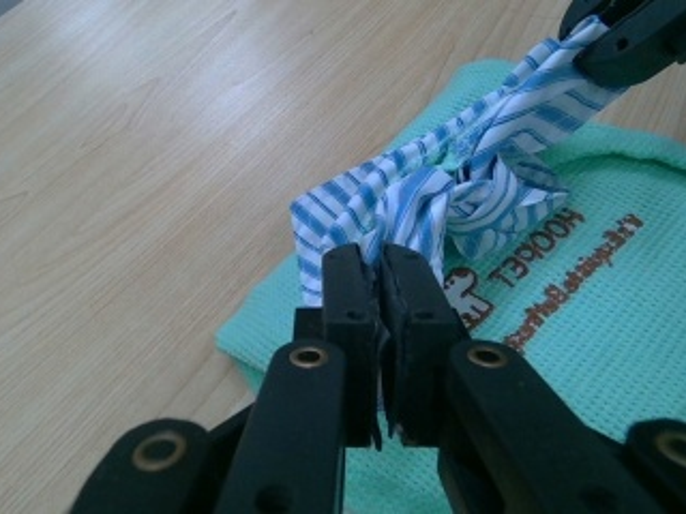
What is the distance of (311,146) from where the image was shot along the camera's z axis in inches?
8.75

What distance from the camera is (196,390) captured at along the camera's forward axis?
167 millimetres

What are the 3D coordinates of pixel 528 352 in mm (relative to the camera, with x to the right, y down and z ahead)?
(63, 32, 161)

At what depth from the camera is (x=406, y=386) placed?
75mm

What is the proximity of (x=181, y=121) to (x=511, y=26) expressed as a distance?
0.183m

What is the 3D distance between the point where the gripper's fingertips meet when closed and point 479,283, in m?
0.078

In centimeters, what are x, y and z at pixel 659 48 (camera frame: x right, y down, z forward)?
(8.5, -5.6, 12.8)

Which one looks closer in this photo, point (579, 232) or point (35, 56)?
point (579, 232)

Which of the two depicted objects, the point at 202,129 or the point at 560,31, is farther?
the point at 202,129

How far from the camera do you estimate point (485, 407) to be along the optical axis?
0.058 metres

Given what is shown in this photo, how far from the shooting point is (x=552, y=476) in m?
0.048

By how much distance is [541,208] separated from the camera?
162 millimetres

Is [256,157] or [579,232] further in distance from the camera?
[256,157]

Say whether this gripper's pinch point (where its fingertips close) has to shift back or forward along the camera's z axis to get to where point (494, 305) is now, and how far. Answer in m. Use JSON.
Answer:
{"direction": "forward", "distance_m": 0.059}

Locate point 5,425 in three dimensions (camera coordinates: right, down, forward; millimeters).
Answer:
(-129, 64, 169)

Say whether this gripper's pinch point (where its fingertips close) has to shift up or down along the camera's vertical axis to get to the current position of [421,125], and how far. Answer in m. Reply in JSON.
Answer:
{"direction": "up", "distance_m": 0.068}

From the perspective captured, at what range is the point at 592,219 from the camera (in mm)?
184

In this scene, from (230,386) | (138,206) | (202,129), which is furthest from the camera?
(202,129)

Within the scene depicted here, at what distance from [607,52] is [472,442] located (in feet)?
0.385

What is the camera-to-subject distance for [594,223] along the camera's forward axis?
182mm

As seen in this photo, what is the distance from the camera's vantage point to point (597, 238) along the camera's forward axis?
0.587ft

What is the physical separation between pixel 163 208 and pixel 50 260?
0.189 feet

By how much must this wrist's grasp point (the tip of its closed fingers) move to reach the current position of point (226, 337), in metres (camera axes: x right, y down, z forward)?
(-0.050, 0.024, 0.062)

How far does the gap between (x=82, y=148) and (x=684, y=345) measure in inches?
11.13

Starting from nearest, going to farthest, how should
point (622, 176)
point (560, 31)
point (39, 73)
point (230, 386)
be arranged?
point (560, 31) → point (230, 386) → point (622, 176) → point (39, 73)

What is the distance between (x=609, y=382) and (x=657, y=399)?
0.043 feet

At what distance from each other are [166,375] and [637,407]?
6.28 inches
